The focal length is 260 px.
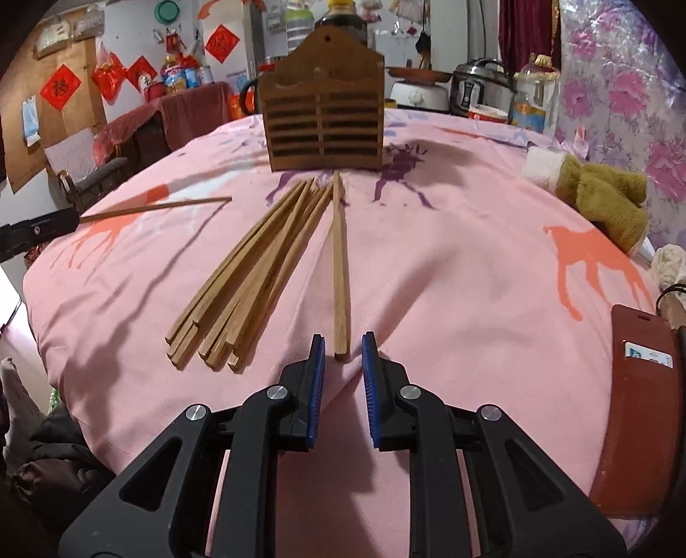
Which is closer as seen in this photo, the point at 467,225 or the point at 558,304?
the point at 558,304

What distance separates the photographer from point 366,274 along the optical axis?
0.166 meters

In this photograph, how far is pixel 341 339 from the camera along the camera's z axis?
128mm

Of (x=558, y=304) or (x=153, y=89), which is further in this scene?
(x=153, y=89)

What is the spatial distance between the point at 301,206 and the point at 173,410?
0.194 m

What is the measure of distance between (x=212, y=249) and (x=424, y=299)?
170 mm

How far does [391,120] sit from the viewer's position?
19.93 inches

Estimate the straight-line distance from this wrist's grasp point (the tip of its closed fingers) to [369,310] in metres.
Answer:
0.026

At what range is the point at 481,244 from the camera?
0.185 meters

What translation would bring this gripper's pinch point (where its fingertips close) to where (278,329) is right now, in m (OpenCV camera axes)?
(-0.037, -0.007, 0.009)

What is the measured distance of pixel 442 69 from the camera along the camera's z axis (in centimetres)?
160.5

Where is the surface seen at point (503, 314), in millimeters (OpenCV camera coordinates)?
(96, 24, 136)

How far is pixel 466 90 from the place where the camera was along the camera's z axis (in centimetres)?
67.8

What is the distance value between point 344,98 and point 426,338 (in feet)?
0.850

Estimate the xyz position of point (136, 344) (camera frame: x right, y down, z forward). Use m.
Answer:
(-0.136, 0.046, 0.129)

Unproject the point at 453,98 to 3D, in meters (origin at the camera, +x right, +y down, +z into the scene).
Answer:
(0.401, -0.640, 0.745)

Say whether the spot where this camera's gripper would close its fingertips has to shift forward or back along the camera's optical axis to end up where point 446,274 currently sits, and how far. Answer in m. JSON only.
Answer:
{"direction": "forward", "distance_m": 0.034}

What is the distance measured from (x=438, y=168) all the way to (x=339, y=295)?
0.240m

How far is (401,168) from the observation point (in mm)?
301

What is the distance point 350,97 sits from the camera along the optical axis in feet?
0.801

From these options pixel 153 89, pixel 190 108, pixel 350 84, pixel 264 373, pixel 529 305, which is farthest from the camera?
pixel 190 108

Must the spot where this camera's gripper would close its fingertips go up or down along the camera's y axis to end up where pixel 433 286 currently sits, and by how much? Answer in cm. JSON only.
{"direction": "up", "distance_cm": 2.9}

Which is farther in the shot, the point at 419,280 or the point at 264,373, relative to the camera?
the point at 419,280

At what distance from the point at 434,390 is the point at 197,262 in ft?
0.622

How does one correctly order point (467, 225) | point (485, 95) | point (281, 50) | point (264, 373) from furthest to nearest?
1. point (281, 50)
2. point (485, 95)
3. point (467, 225)
4. point (264, 373)

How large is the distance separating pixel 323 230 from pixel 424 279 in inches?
3.54

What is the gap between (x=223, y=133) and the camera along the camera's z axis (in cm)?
60.4
